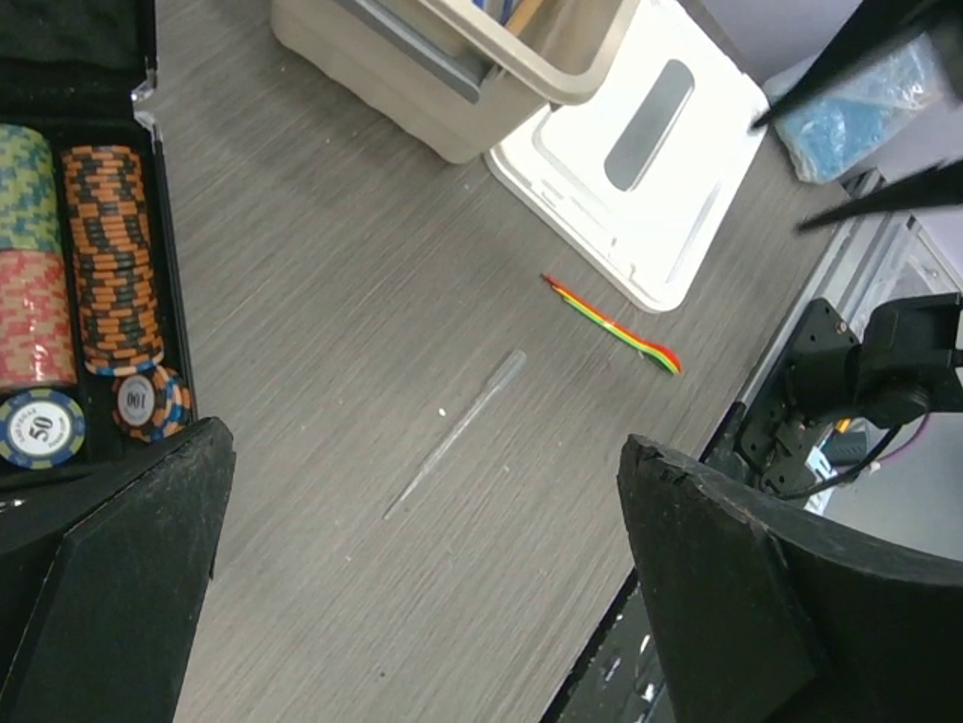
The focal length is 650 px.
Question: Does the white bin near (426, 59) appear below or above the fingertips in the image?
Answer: above

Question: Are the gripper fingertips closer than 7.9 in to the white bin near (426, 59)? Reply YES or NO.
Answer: NO

